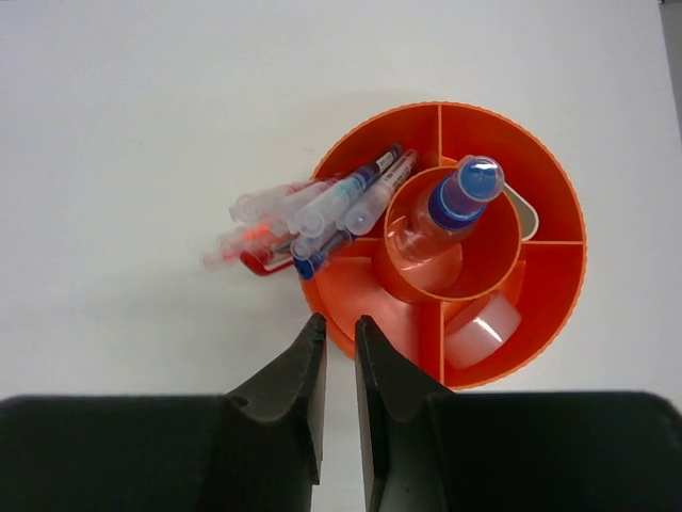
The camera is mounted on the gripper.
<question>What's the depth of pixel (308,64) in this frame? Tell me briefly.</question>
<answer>Pixel (308,64) is at a depth of 32.4 centimetres.</answer>
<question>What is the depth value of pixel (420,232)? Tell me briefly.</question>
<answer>The scene depth at pixel (420,232) is 20.6 centimetres.</answer>
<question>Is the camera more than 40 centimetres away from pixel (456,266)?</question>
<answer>No</answer>
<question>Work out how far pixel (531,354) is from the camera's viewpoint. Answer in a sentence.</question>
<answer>The estimated depth of pixel (531,354) from the camera is 20.6 centimetres.</answer>
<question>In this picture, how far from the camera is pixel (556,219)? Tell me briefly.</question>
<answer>Pixel (556,219) sits 22.4 centimetres from the camera.</answer>
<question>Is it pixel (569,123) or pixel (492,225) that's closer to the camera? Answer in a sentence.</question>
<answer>When pixel (569,123) and pixel (492,225) are compared by distance to the camera, the closer is pixel (492,225).</answer>
